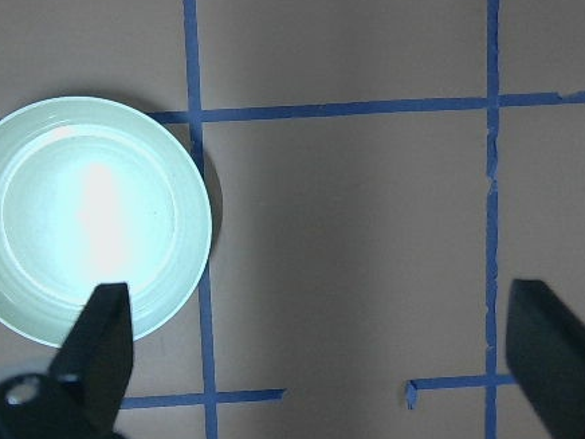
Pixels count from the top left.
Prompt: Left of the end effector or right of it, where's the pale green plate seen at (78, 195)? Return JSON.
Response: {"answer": "left"}

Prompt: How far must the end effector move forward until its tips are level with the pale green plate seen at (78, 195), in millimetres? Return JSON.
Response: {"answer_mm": 323}

